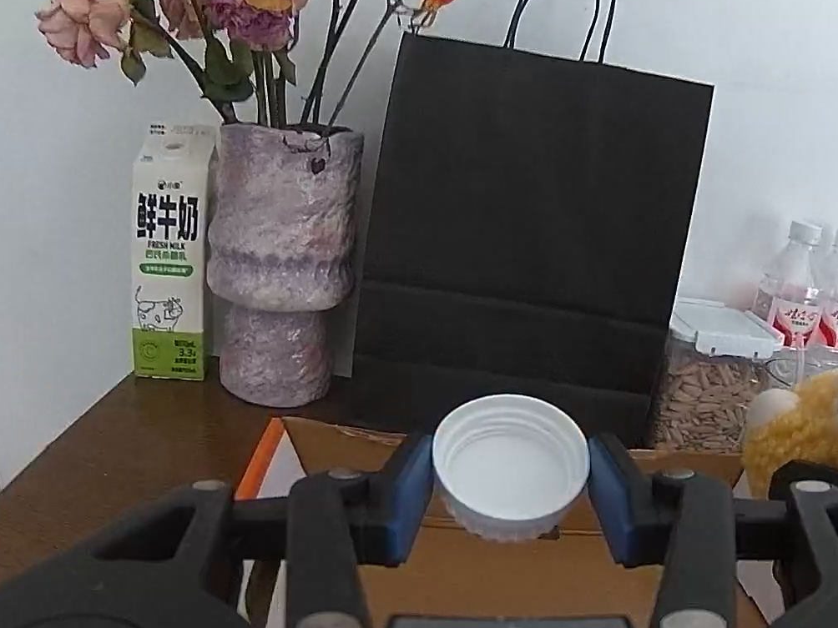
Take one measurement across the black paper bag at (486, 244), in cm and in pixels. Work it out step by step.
Actual span ≈ 24.9 cm
Opposite edges: (370, 226), (677, 275)
Apparent span = √((677 - 370)² + (275 - 226)²) = 311 px
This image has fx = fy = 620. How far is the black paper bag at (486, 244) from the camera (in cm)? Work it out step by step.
Depth = focal length × actual span / apparent span = 620 × 24.9 / 311 = 49.6 cm
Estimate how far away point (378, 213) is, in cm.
48.1
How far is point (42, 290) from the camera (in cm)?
59.0
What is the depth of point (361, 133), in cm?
50.6
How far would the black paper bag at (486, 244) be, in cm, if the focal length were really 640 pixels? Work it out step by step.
Depth = focal length × actual span / apparent span = 640 × 24.9 / 311 = 51.2 cm
